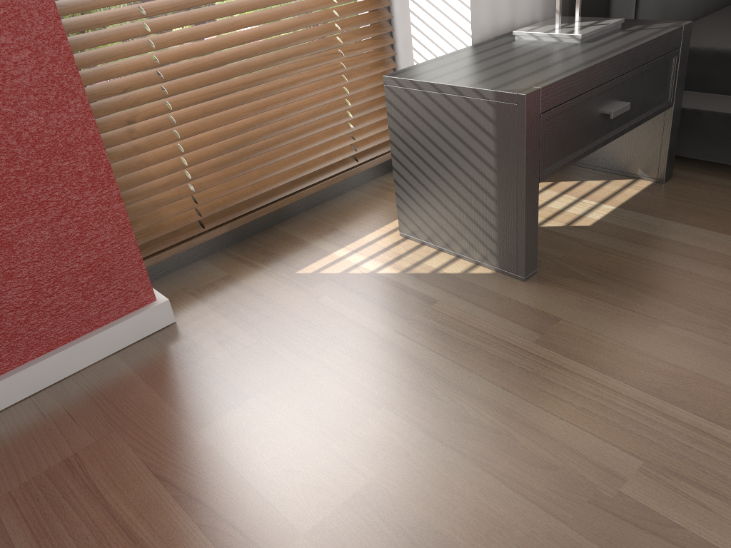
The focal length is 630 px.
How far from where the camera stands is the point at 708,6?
219 cm

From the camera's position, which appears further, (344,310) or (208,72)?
(208,72)

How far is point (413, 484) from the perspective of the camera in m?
0.97

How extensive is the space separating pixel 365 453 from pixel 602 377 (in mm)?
447

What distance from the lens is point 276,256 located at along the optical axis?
168cm

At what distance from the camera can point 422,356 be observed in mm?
1239

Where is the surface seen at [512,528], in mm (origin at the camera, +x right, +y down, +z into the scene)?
(205, 356, 884)

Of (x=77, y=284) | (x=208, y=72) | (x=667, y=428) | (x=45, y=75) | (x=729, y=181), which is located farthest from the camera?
(x=729, y=181)

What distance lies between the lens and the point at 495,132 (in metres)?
1.31

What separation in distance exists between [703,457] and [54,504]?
40.0 inches

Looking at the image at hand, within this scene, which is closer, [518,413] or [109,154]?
[518,413]

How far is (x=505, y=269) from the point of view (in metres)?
1.45

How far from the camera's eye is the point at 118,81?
4.63ft

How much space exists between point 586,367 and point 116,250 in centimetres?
97

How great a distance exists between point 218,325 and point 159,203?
1.18 feet

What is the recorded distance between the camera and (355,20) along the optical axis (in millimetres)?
1788

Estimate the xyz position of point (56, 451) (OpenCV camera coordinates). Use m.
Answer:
(-0.55, 0.32, 1.13)

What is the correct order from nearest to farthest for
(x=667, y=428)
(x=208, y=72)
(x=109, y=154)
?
1. (x=667, y=428)
2. (x=109, y=154)
3. (x=208, y=72)

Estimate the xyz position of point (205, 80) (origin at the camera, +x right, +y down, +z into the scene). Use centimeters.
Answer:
(-39, -47, 153)

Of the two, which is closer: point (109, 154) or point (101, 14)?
point (101, 14)

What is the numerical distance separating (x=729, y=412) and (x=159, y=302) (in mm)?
1133

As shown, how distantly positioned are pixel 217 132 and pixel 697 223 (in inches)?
48.0

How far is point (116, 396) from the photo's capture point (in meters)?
1.25
